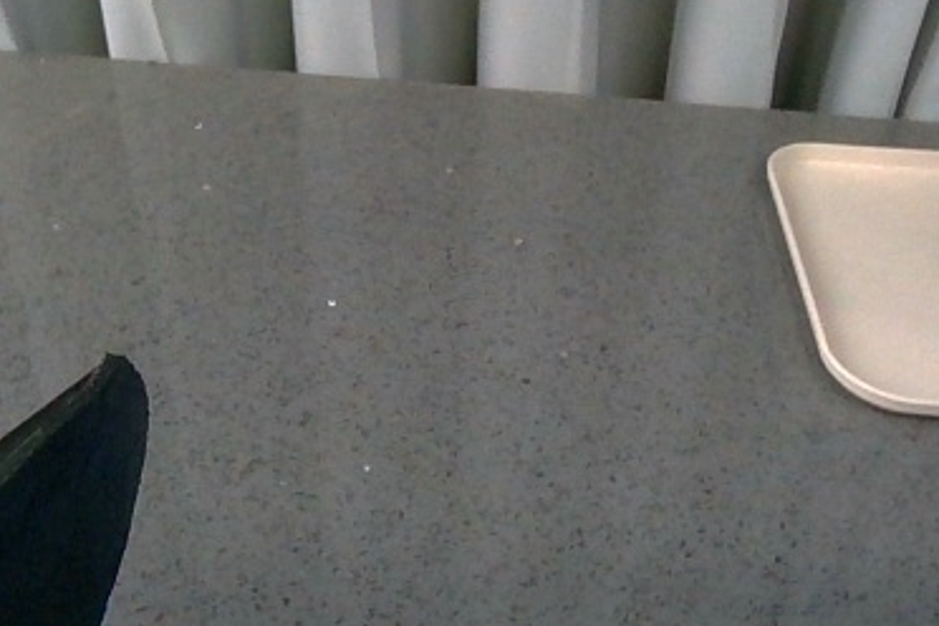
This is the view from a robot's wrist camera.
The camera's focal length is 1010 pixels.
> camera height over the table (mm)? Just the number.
305
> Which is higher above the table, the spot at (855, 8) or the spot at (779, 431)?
spot at (855, 8)
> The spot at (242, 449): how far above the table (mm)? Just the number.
0
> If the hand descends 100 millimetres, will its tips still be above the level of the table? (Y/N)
Y
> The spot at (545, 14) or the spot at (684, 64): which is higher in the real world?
spot at (545, 14)
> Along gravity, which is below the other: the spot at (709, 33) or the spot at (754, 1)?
spot at (709, 33)
